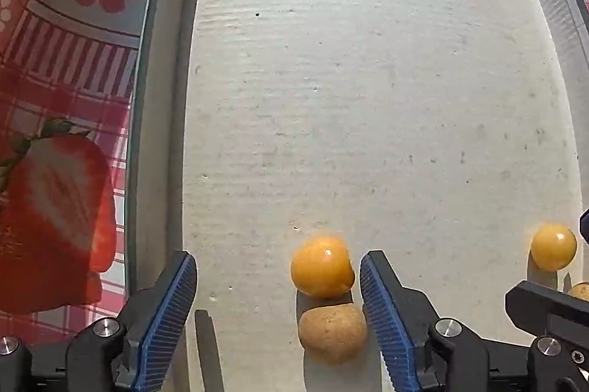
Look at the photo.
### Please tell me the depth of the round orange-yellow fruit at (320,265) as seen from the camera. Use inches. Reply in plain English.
The camera is separated from the round orange-yellow fruit at (320,265) by 4.5 inches.

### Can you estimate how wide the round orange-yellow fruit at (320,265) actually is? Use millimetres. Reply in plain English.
The true width of the round orange-yellow fruit at (320,265) is 21 millimetres.

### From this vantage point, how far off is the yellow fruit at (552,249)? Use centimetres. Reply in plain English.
The estimated depth of the yellow fruit at (552,249) from the camera is 11.7 centimetres.

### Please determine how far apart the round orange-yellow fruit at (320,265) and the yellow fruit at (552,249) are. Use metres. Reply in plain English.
As the crow flies, the round orange-yellow fruit at (320,265) to the yellow fruit at (552,249) is 0.103 metres.

